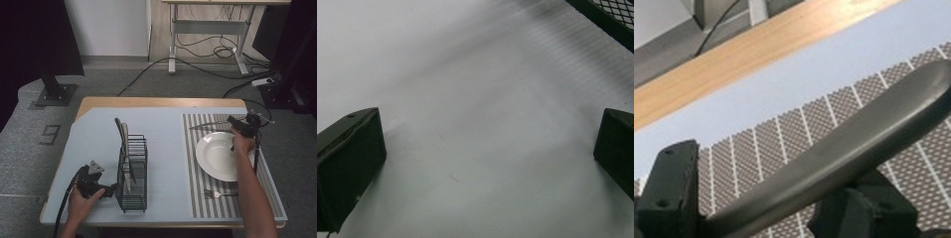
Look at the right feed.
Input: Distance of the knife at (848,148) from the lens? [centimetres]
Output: Roughly 8.3 cm.
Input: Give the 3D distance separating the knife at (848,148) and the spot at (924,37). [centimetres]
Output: Roughly 13.5 cm.
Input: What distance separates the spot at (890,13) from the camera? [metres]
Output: Roughly 0.223 m.
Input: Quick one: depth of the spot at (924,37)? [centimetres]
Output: Roughly 20.2 cm.
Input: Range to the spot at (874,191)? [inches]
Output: Roughly 3.3 in.
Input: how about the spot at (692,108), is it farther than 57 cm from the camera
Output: No.
